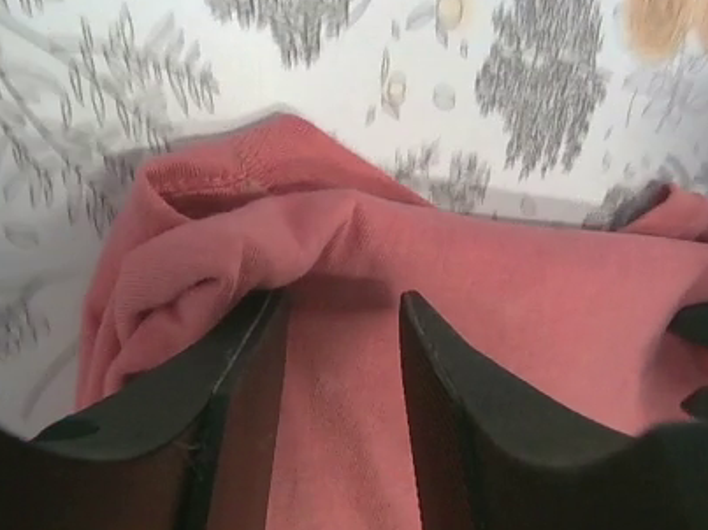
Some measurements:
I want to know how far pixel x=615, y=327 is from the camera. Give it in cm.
It's roughly 23.4 cm from the lens.
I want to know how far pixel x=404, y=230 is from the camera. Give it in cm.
It's roughly 16.0 cm from the lens.
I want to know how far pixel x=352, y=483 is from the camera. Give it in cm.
It's roughly 17.5 cm from the lens.
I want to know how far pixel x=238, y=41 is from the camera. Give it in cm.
It's roughly 13.8 cm from the lens.
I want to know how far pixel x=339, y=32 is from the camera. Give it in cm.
It's roughly 15.2 cm from the lens.
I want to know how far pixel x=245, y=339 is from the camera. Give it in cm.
It's roughly 10.9 cm from the lens.
